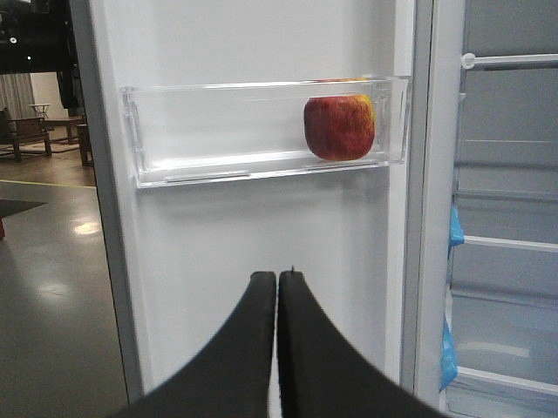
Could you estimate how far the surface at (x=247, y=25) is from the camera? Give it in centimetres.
44.7 cm

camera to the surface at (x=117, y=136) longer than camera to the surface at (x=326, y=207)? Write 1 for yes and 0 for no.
0

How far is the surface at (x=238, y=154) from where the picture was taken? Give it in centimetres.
47.0 cm

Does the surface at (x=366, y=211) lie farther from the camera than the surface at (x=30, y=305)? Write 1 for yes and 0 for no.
0

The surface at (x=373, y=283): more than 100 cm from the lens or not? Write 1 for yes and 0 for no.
0

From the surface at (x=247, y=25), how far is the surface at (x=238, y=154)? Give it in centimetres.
13.4 cm

